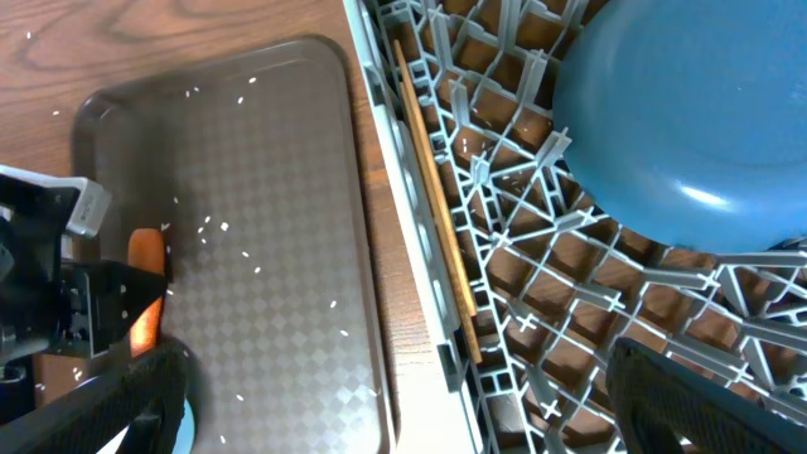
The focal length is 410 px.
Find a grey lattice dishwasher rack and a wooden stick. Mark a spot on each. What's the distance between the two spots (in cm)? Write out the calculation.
Grey lattice dishwasher rack: at (517, 189), depth ~ 33.9 cm
Wooden stick: at (467, 304), depth ~ 31.7 cm
Difference across the image ~ 10.1 cm
Depth difference = 33.9 - 31.7 = 2.2 cm
Distance = sqrt(difference across the image**2 + depth difference**2) = sqrt(10.1**2 + 2.2**2) = 10.3 cm
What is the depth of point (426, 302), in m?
0.254
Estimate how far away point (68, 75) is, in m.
0.446
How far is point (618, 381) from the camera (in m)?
0.086
